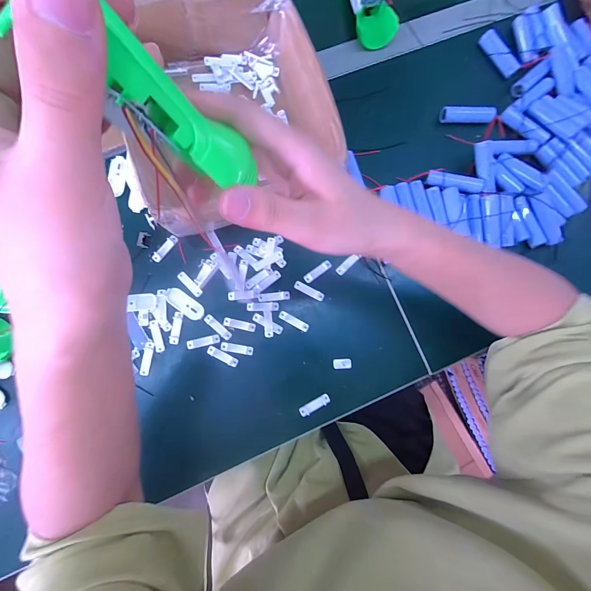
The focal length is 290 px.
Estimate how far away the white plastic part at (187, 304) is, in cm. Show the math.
Edges: (166, 290), (202, 317)
Physical size: about 5.3 cm
Size in pixels = sqrt((202 - 166)^2 + (317 - 290)^2) = 45 px
Depth = focal length * physical size / size in pixels = 290 * 5.3 / 45 = 34.2 cm
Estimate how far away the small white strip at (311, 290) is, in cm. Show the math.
Edges: (294, 283), (323, 299)
Physical size: about 3.9 cm
Size in pixels = sqrt((323 - 294)^2 + (299 - 283)^2) = 33 px
Depth = focal length * physical size / size in pixels = 290 * 3.9 / 33 = 34.3 cm
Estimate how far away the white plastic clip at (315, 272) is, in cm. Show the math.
Edges: (304, 281), (330, 262)
Physical size: about 3.9 cm
Size in pixels = sqrt((330 - 304)^2 + (281 - 262)^2) = 32 px
Depth = focal length * physical size / size in pixels = 290 * 3.9 / 32 = 35.3 cm
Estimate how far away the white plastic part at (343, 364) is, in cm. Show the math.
Edges: (332, 365), (352, 363)
Physical size: about 2.3 cm
Size in pixels = sqrt((352 - 332)^2 + (365 - 363)^2) = 20 px
Depth = focal length * physical size / size in pixels = 290 * 2.3 / 20 = 33.4 cm
